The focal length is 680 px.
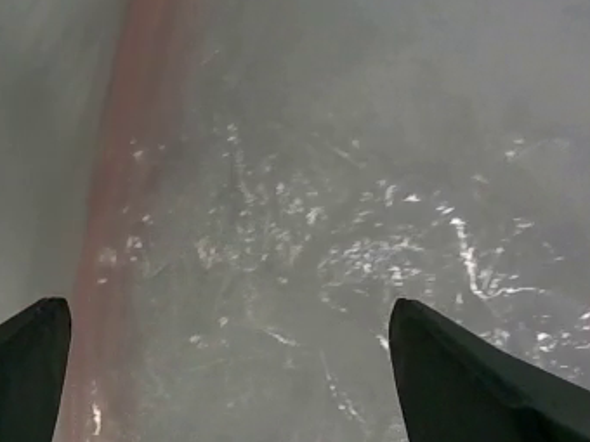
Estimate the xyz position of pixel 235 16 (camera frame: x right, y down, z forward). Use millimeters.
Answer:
(-16, -54, 178)

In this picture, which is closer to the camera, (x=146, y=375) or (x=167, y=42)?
(x=167, y=42)

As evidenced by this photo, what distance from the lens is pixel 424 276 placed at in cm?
23.9

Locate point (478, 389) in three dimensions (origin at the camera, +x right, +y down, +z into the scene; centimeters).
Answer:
(2.6, 2.4, 10.1)

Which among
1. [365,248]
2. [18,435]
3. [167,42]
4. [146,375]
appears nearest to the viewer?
[18,435]

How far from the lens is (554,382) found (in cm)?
10.2

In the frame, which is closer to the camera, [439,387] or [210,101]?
[439,387]

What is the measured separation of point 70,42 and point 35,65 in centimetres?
1.0

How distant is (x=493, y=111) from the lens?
0.751 feet

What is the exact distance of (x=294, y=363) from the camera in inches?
8.86

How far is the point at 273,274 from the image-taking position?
21.0 cm

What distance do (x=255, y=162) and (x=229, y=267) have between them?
0.033 meters

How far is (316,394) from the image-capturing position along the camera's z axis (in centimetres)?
23.4

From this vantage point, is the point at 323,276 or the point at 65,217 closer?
the point at 65,217

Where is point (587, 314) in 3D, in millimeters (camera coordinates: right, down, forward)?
(119, 38, 287)

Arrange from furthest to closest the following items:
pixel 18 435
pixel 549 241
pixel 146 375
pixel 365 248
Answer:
pixel 549 241, pixel 365 248, pixel 146 375, pixel 18 435

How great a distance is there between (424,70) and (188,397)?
12.5 centimetres

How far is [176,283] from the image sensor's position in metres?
0.195

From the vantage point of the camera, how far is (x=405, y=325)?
0.143m

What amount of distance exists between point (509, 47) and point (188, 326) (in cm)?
13.4

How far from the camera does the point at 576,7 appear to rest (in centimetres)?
23.1

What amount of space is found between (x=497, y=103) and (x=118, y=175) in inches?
4.97

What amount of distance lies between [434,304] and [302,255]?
0.060 m
